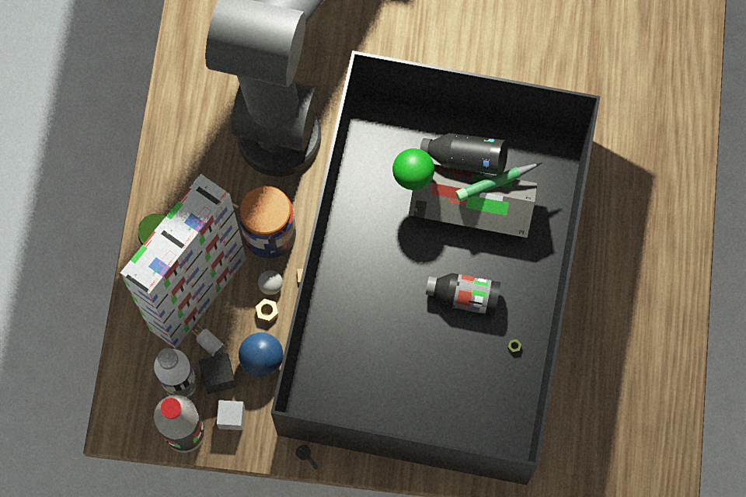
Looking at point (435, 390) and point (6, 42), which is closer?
point (435, 390)

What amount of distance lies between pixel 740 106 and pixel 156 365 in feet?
5.45

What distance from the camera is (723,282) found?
3.32 metres

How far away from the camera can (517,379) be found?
2.48 metres

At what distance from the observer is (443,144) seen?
97.06 inches

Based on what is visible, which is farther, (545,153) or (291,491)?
(291,491)

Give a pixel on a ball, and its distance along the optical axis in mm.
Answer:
(270,282), 2488 mm

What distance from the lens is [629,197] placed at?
2.58m

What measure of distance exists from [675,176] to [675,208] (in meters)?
0.06

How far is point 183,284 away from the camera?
7.591 ft

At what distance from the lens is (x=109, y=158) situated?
3412 millimetres

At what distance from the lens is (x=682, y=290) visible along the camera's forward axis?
2524 millimetres

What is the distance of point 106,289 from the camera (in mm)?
3319

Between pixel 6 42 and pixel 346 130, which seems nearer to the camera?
pixel 346 130

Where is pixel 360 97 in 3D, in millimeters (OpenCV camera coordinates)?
(-20, -256, 2628)

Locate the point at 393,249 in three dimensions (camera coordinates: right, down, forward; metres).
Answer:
(0.034, 0.002, 2.543)

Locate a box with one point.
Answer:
(477, 210)

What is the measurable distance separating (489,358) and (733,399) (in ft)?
3.14

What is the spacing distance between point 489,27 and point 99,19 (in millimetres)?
1188
